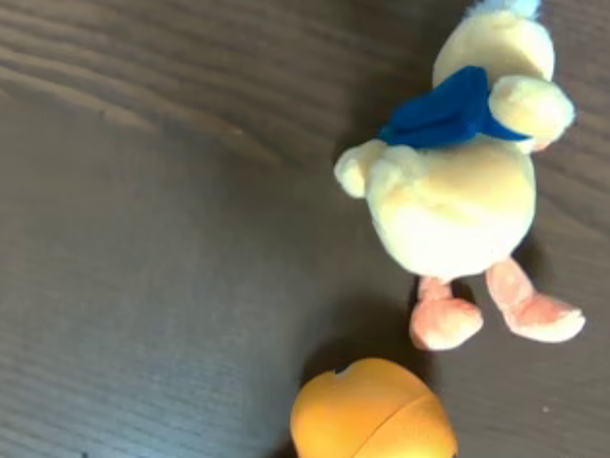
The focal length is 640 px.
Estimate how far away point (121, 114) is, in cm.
30.3
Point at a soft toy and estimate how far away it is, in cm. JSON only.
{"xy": [443, 180], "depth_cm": 23.9}
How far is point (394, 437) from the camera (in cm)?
23.0
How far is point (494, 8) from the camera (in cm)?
26.3
